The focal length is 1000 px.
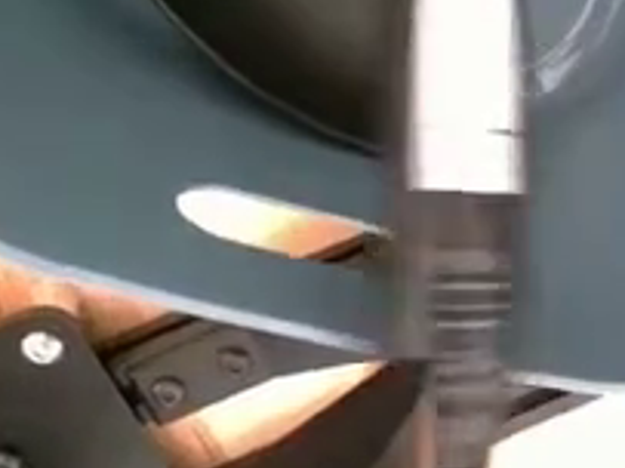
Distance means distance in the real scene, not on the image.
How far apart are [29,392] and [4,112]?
0.399 feet

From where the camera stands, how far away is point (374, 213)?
215mm

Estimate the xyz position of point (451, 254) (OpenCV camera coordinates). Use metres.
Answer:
(0.022, 0.003, 0.158)

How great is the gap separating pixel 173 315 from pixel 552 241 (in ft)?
0.40

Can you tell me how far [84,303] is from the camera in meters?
0.30

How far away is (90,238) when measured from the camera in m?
0.17

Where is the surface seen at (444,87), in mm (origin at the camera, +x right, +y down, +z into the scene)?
(21, -23, 158)

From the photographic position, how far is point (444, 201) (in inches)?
6.19

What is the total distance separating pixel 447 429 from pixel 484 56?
0.06 m

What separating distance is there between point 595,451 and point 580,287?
0.14 meters

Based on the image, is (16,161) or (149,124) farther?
(149,124)

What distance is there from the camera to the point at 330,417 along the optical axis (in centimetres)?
9.0

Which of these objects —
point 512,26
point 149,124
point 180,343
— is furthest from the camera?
point 180,343

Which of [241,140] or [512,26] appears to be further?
[241,140]

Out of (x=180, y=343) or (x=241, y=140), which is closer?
(x=241, y=140)

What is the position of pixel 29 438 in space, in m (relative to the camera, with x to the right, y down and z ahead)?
(-0.075, 0.056, 0.291)

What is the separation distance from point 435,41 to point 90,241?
6.5 cm

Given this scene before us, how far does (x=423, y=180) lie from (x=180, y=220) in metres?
0.05

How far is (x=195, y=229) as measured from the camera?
0.19 m

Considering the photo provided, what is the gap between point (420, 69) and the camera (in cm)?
15.9

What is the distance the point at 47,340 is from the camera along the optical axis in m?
0.28

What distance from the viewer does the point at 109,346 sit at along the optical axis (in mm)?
307

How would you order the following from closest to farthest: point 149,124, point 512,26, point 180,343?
point 512,26 → point 149,124 → point 180,343
